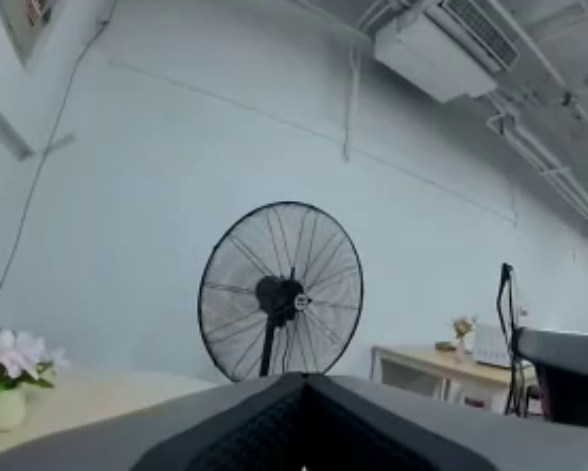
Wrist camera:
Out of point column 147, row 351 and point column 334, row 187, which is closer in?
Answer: Point column 147, row 351
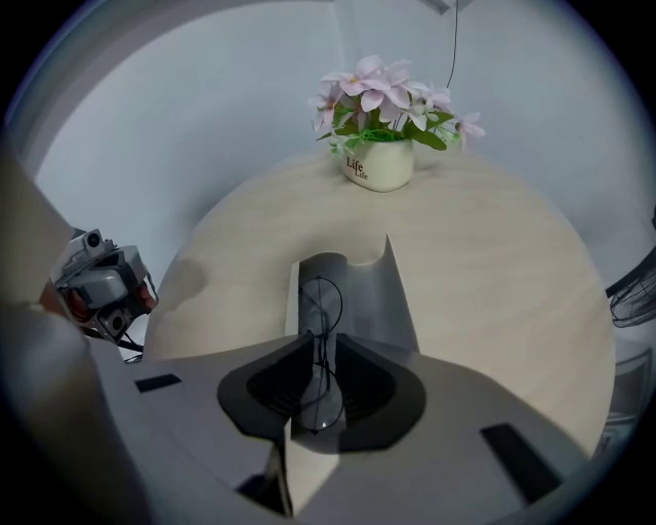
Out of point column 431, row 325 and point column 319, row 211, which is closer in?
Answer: Point column 431, row 325
